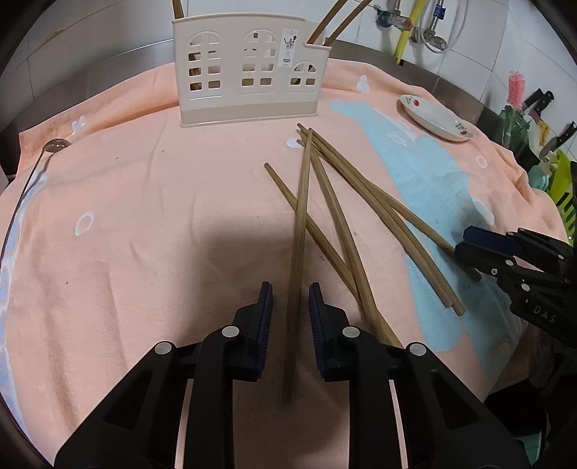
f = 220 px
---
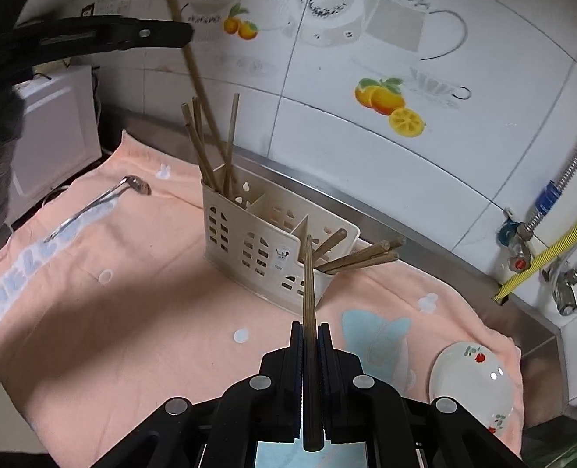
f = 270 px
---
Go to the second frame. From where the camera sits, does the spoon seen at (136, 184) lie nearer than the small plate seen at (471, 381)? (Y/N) N
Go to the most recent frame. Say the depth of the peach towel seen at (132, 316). 12.4 inches
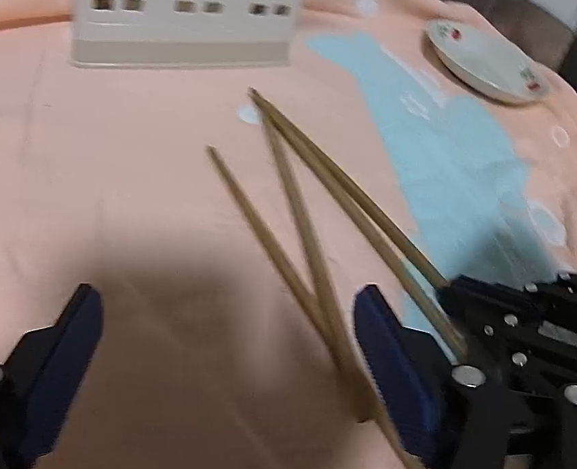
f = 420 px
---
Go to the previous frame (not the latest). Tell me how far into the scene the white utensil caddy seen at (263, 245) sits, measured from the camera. 12.2 inches
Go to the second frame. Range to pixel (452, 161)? 11.6 inches
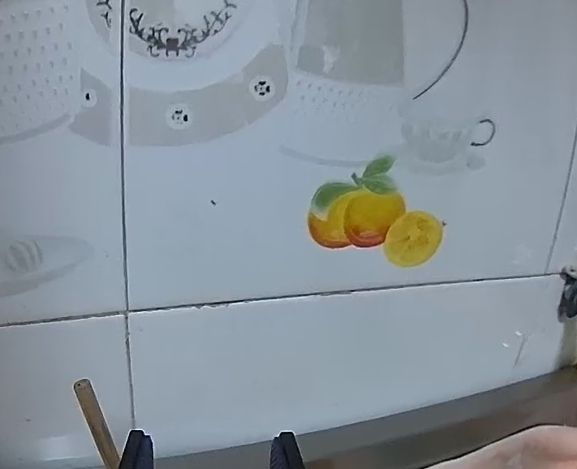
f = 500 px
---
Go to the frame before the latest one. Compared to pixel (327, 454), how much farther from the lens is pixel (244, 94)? 5.8 inches
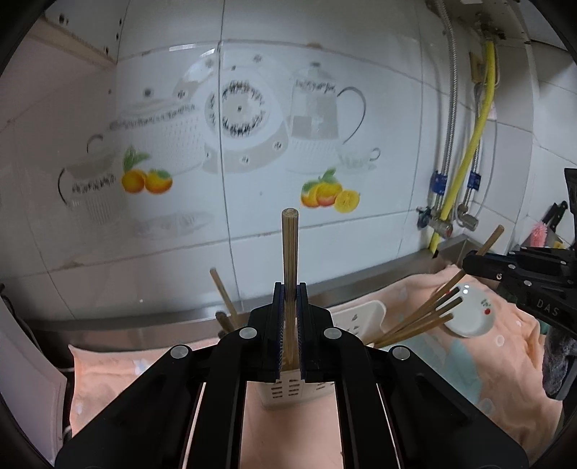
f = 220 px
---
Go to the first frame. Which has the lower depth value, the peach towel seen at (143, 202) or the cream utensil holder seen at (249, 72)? The peach towel
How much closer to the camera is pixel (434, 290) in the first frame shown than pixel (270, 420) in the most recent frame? 4.1 inches
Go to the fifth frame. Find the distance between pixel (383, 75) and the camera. 9.8 inches
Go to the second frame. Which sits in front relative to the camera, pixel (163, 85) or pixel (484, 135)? Pixel (484, 135)
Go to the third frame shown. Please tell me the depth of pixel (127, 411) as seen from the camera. 5.8 inches
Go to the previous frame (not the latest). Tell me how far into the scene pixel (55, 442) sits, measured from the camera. 10.2 inches
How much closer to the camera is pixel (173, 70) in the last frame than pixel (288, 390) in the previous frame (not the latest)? 5.8 inches
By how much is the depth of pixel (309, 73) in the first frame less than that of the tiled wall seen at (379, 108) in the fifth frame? 1.6 inches
